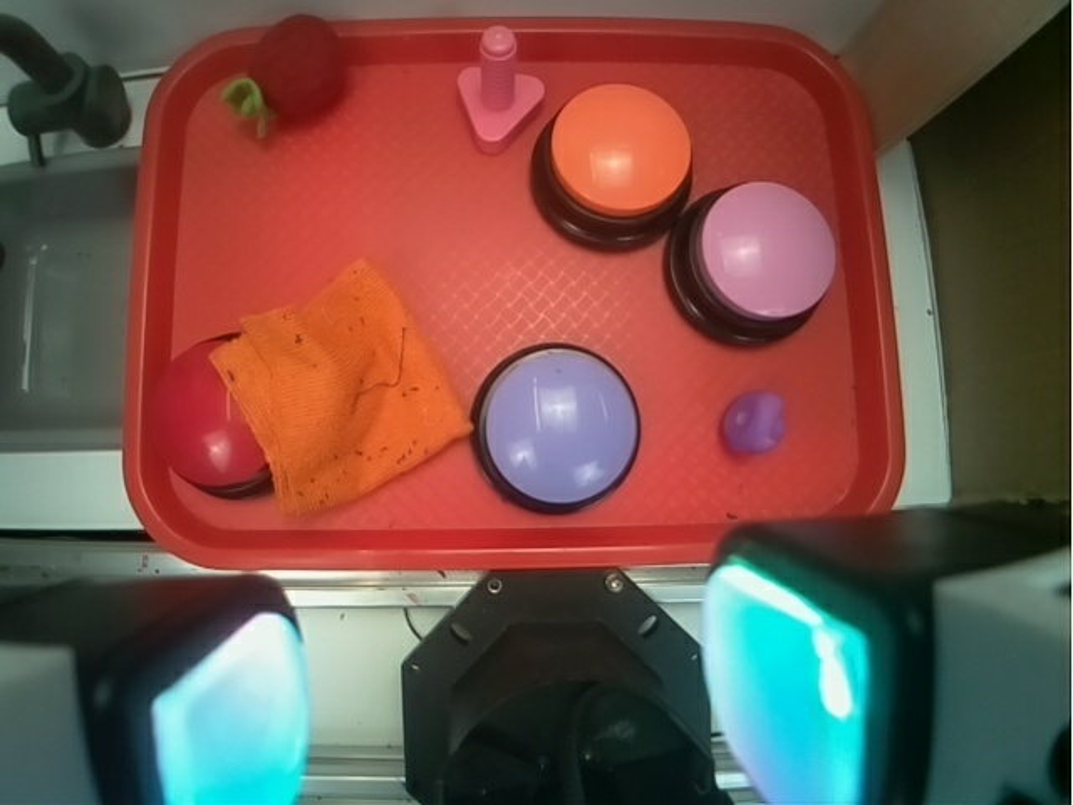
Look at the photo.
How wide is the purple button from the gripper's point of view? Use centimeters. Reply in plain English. About 7.9 cm across.
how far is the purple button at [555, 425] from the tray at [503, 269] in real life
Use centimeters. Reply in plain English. Looks like 9.4 cm.
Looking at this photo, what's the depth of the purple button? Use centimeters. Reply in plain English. It's 26.0 cm away.
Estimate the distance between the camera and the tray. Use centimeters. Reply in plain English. It's roughly 29.7 cm from the lens.
